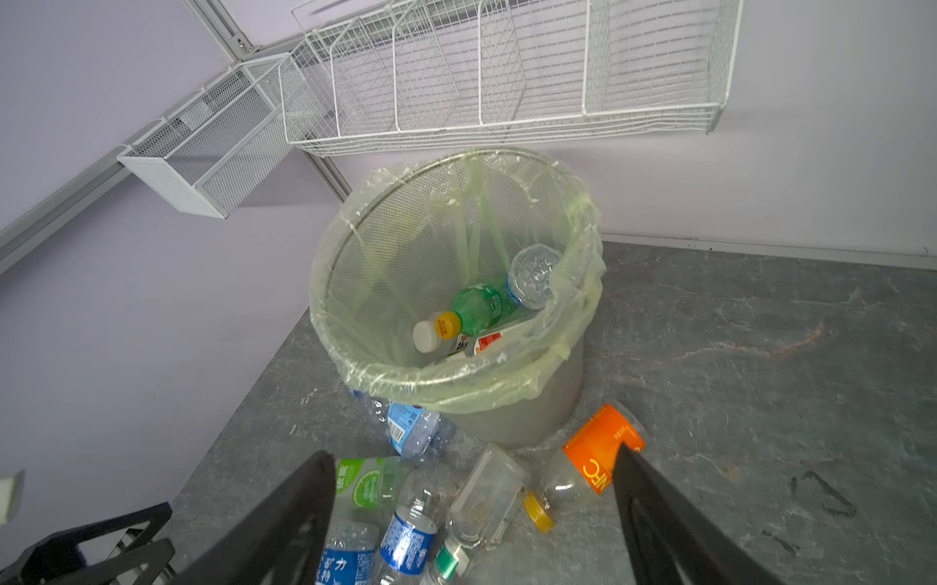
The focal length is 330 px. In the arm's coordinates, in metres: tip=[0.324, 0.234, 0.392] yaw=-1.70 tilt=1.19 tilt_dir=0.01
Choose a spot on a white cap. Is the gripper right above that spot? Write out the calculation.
White cap: pixel (427, 340)
Where the gripper would land: (578, 548)
Error right in the picture ≈ -0.134 m
Error up in the picture ≈ 0.195 m
Picture right, in the arm's axes = (cos(yaw), sin(yaw)) = (cos(-1.70), sin(-1.70)) = (-0.129, -0.992)
Picture up, in the arm's axes = (-sin(yaw), cos(yaw)) = (0.992, -0.129)
Move = error right × picture right + error up × picture up = -0.134 × (-0.129, -0.992) + 0.195 × (0.992, -0.129) = (0.211, 0.108) m
New position = tip + move = (0.324, 0.234) + (0.211, 0.108) = (0.535, 0.342) m
Distance to move = √(0.211² + 0.108²) = 0.237 m
Lined up (within 0.02 m)? 0.237 ≥ 0.02, so no
